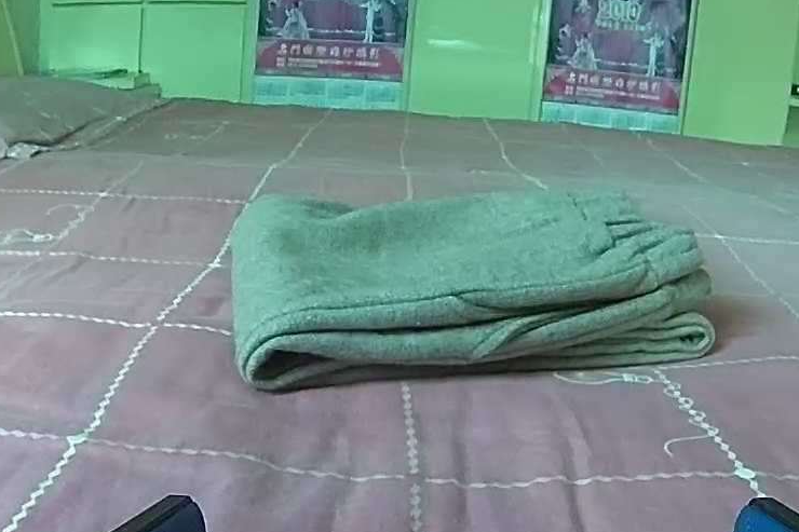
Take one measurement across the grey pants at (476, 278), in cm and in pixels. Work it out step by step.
Real size ≈ 28.8 cm
Edge pixels: (231, 296), (703, 262)
Size in the image = √((703 − 231)² + (296 − 262)²) = 473 px
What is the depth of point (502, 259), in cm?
49.7
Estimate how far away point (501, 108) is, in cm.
203.1
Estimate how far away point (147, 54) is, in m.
1.869
